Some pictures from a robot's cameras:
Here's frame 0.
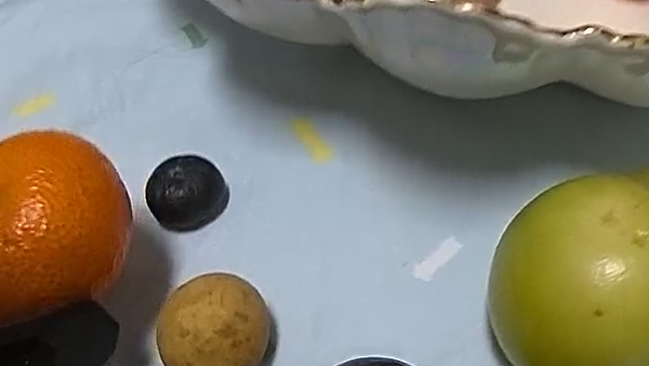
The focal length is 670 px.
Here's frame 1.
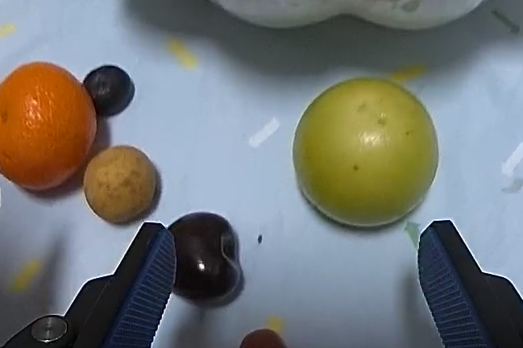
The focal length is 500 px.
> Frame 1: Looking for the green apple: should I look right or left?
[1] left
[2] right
2
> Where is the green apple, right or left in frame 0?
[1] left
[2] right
2
